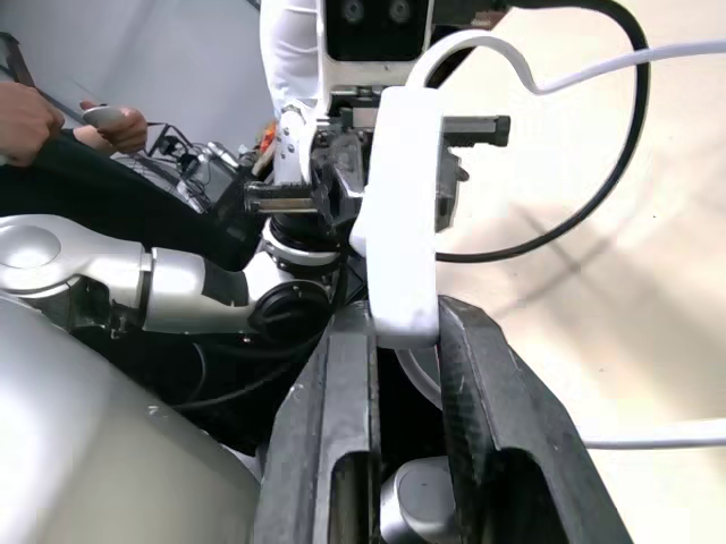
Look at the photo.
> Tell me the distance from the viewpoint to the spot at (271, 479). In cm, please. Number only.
5.7
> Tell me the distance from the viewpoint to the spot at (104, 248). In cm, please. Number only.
30.3
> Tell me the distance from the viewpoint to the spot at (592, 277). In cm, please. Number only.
25.9
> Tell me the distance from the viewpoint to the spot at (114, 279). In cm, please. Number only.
29.7
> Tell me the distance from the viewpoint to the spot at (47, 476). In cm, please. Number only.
17.8
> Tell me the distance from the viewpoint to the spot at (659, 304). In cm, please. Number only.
22.0
